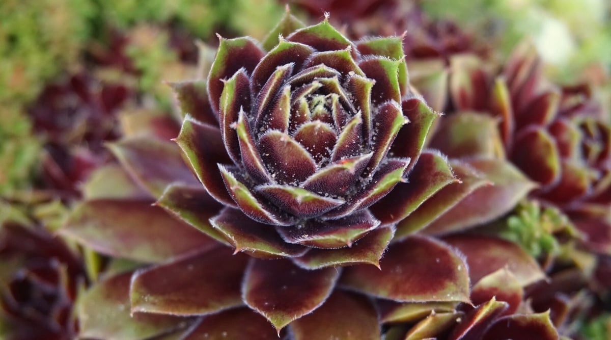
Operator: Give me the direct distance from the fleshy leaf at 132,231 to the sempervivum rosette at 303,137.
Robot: My estimate is 58 millimeters.
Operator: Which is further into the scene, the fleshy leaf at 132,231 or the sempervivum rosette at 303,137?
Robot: The fleshy leaf lies farther out.
